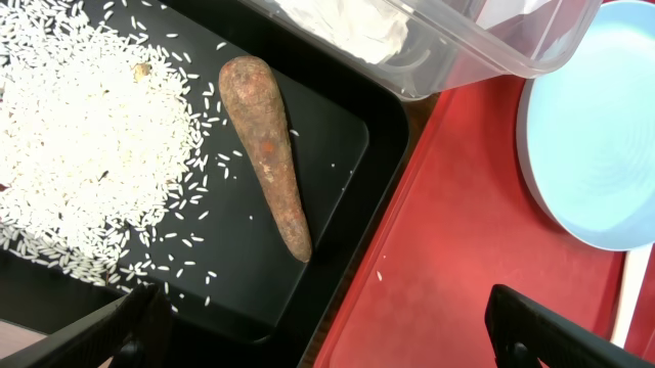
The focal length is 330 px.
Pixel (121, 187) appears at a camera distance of 7.5 inches.
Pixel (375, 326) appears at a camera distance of 9.1 inches.
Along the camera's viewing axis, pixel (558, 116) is 10.0 inches out.
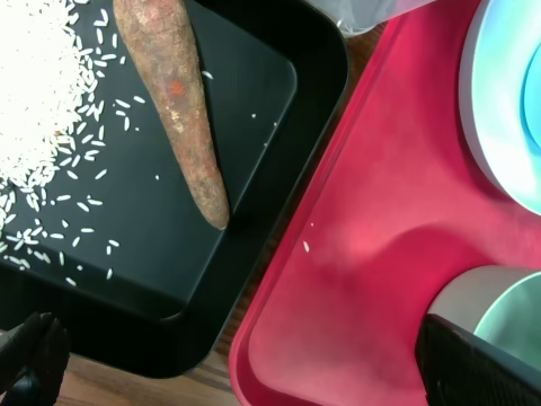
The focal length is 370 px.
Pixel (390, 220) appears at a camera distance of 9.4 inches.
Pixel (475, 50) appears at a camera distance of 8.5 inches.
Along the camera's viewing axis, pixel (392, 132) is 9.0 inches out.
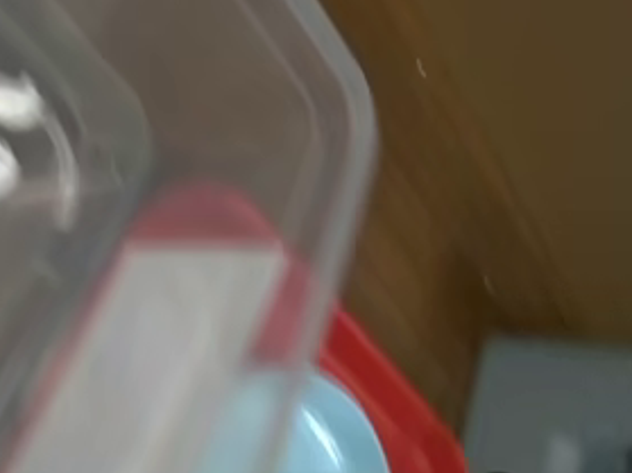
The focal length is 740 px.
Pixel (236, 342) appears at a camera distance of 6.8 inches.
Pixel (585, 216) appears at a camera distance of 22.0 inches.
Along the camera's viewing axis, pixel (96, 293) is 8.7 inches out.
